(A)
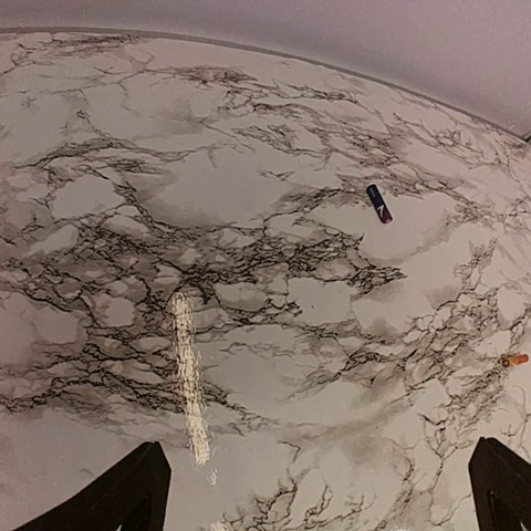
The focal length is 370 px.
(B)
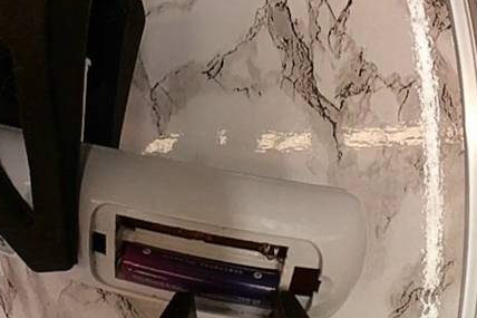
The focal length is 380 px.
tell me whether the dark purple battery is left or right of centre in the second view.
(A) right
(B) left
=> (B) left
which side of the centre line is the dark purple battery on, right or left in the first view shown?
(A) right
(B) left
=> (A) right
